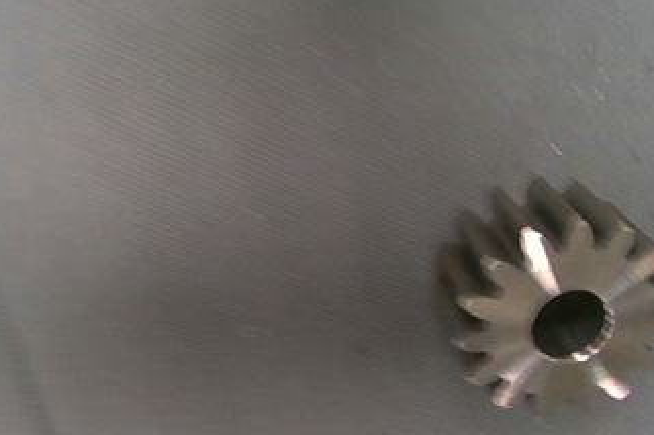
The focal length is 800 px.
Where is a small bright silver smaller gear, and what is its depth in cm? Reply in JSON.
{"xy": [558, 284], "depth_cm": 14.7}
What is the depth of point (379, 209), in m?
0.167
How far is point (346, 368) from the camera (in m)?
0.184
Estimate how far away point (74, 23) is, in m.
0.150
